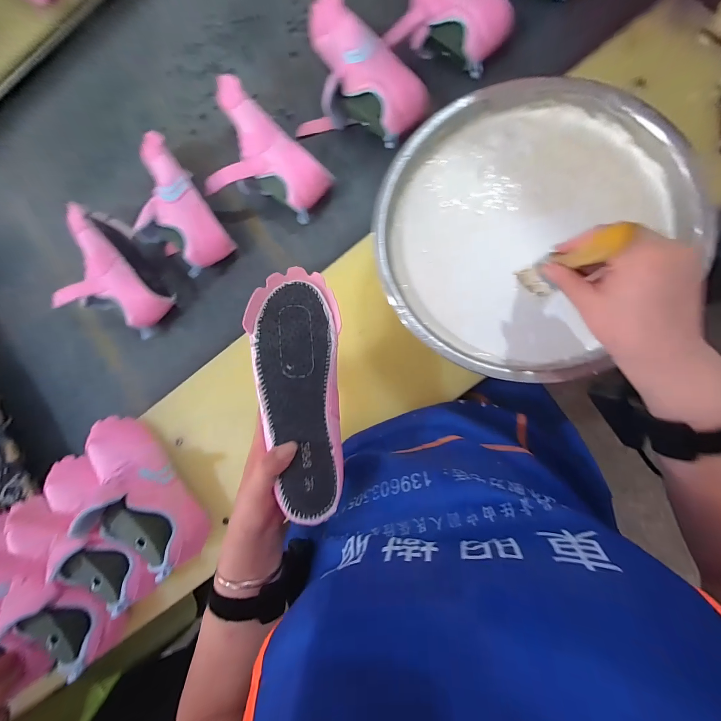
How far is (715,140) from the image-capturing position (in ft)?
1.36

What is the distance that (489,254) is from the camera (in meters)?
0.38

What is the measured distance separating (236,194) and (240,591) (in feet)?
1.85

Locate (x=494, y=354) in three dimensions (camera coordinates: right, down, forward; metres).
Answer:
(0.155, -0.007, 0.371)

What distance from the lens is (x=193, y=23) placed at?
0.62m

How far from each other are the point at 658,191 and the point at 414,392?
14.15 inches

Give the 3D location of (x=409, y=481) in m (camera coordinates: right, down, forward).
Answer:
(0.047, 0.117, 0.307)

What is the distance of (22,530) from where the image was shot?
0.47m

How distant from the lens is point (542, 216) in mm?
368

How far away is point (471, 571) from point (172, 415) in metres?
0.48

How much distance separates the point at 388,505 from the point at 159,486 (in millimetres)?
358

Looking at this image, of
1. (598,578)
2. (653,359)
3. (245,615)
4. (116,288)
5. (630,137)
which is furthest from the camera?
(116,288)

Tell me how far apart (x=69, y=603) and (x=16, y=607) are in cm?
6.4

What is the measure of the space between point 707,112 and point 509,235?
1.103ft

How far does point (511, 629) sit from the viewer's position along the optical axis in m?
0.17

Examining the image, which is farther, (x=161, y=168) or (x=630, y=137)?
(x=161, y=168)

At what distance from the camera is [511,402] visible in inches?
16.54

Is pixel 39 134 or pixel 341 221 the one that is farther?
pixel 39 134

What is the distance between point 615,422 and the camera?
12.22 inches

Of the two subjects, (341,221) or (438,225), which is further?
(341,221)

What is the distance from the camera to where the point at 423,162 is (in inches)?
15.62

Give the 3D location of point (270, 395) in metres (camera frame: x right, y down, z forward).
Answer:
(-0.085, 0.033, 0.300)

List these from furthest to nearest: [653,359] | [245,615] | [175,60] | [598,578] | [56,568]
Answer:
[175,60], [56,568], [245,615], [653,359], [598,578]
